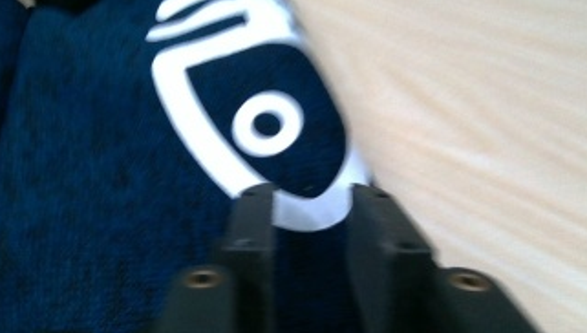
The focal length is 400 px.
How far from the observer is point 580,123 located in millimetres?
175

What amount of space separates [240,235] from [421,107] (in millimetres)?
132

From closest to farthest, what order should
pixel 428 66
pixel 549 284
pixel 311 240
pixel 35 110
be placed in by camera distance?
pixel 311 240
pixel 549 284
pixel 35 110
pixel 428 66

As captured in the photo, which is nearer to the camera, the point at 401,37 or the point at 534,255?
the point at 534,255

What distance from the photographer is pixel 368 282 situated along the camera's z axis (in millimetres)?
80

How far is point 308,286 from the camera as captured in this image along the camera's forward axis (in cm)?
9.8

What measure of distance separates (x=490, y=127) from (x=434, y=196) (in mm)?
46

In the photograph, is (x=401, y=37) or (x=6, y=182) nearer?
(x=6, y=182)

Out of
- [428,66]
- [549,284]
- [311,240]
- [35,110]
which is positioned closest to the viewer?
[311,240]

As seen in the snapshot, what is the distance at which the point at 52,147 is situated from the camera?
159 mm

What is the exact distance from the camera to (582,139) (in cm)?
17.0

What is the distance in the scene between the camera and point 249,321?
7.2cm

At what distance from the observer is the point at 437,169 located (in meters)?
0.162

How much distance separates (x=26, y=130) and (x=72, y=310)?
0.099 m

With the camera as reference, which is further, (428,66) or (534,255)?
(428,66)

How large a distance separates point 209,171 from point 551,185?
0.129 metres

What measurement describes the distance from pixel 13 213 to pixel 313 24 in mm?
167

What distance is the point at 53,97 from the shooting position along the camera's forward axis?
0.174m

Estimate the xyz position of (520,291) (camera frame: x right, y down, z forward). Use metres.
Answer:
(0.074, 0.041, 0.132)

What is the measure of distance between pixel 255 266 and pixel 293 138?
0.071 meters

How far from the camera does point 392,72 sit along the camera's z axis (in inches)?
7.70

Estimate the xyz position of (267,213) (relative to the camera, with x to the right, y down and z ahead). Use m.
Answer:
(-0.006, 0.010, 0.086)

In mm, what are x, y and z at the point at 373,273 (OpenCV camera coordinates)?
(15, 21, 77)
